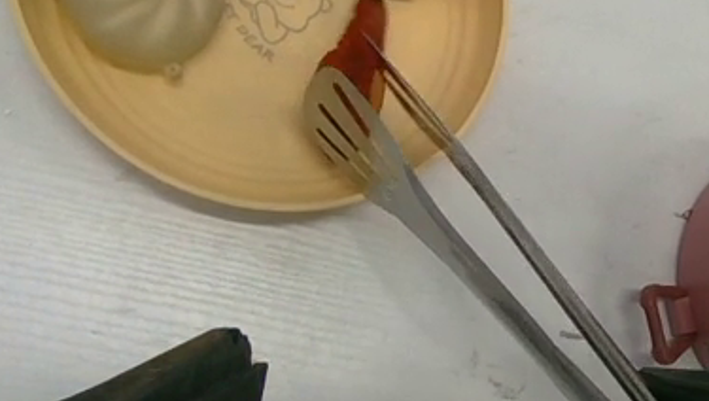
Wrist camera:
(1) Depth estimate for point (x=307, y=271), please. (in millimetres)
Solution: 359 mm.
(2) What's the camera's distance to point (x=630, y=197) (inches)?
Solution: 15.7 in.
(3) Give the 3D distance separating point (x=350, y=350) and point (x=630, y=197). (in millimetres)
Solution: 161 mm.
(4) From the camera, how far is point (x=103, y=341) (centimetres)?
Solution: 33.9 cm.
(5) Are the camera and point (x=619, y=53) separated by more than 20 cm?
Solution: Yes.
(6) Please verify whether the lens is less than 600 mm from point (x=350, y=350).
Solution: Yes.
